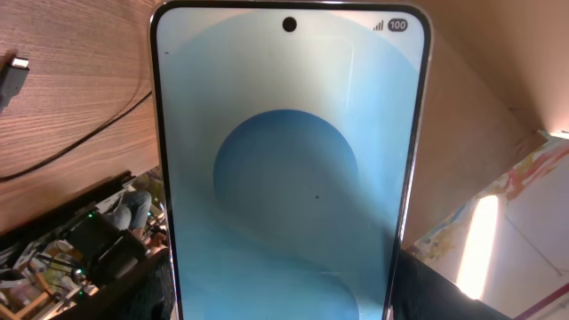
Forward distance along the approach axis, fingertips to the phone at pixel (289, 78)? Measure in centimeters. Answer: 0.6 centimeters
Across and up/down, how far is the phone from where the TCP is pointing? Measure in centimeters. Answer: 0.2 centimeters to the right, 5.8 centimeters up
To grab the black connector, do I steer left or right? Answer: left
